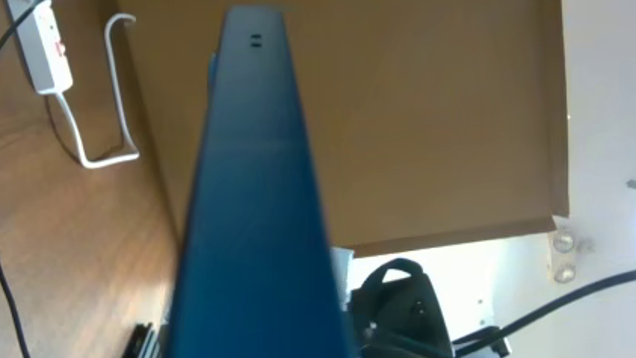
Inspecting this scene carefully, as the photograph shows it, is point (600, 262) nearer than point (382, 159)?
No

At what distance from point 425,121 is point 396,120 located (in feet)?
0.185

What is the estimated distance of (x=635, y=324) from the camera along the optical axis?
3215mm

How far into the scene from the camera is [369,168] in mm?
1012

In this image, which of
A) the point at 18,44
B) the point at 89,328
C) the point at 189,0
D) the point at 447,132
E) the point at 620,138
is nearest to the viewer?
the point at 18,44

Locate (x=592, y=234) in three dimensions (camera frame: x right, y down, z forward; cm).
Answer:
(161.0, 33.2, 309.4)

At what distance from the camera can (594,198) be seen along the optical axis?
9.936ft

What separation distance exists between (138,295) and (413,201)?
581mm

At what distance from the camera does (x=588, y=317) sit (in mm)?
3190

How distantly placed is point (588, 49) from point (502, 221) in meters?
2.103

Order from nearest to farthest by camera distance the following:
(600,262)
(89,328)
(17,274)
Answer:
(17,274)
(89,328)
(600,262)

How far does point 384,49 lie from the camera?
37.53 inches

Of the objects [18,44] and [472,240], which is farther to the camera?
[472,240]

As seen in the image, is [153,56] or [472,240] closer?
[153,56]

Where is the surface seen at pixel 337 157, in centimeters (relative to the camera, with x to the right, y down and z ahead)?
(3.6, -4.2, 100.1)

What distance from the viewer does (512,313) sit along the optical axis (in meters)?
3.203

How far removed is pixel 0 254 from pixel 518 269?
10.335ft

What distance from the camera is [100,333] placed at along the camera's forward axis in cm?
56.3

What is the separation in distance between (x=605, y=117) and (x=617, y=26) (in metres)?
0.476

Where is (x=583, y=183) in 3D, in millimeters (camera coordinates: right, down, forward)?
(1509, 27, 3002)

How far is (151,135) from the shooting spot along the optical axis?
960 mm

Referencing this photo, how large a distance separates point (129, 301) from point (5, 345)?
0.299 m

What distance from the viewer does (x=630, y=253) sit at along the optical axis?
3127mm
